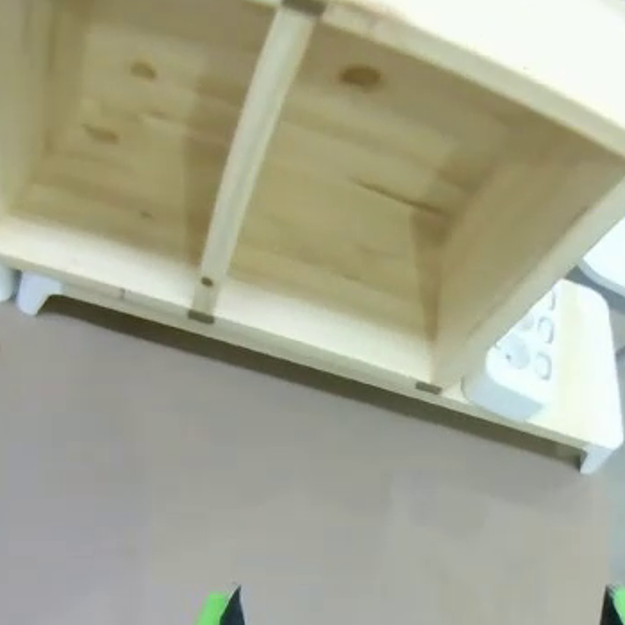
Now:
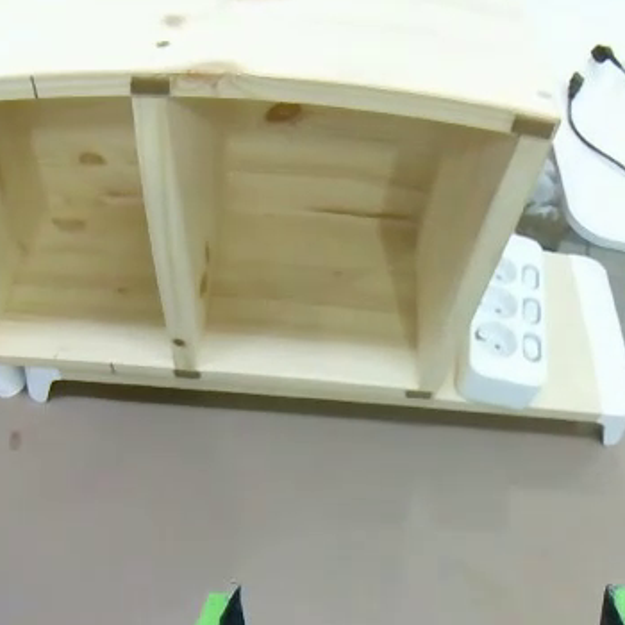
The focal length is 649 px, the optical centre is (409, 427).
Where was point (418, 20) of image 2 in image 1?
[555, 27]
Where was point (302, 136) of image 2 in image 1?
[369, 105]
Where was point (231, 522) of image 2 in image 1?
[214, 480]
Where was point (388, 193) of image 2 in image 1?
[432, 184]
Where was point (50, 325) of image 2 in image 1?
[63, 234]
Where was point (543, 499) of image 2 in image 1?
[520, 513]
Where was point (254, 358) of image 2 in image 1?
[275, 315]
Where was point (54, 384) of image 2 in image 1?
[50, 298]
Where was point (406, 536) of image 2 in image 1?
[388, 527]
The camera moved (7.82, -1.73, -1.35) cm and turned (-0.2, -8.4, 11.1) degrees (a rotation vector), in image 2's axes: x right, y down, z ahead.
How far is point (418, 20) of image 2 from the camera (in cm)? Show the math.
In image 1: (555, 27)
Lens distortion: too large to triangulate
Depth by eye: about 31.9 cm
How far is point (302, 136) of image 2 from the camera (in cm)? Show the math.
In image 1: (369, 105)
Lens distortion: too large to triangulate
Depth by eye: about 50.7 cm
